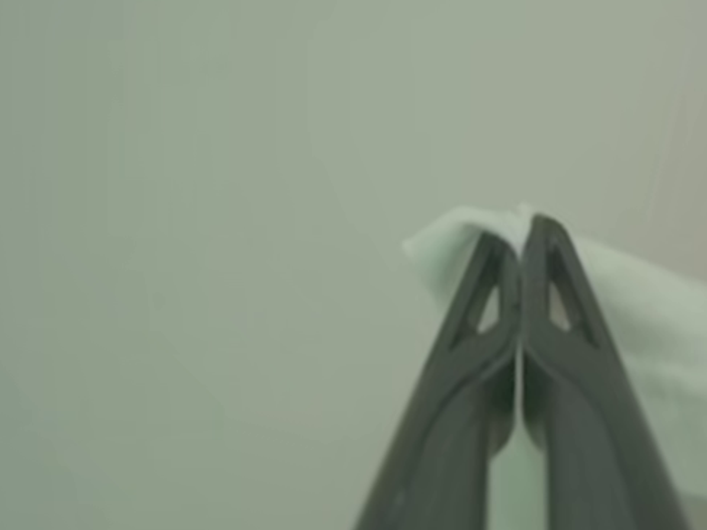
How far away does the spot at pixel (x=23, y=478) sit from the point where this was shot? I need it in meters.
0.321 meters

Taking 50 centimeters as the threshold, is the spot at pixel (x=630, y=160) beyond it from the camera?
No

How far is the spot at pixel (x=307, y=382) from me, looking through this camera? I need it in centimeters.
31.9 centimeters

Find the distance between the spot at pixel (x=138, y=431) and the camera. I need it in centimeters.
32.0 centimeters

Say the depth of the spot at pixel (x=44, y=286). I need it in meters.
0.327 meters

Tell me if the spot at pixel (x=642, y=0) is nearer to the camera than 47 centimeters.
Yes

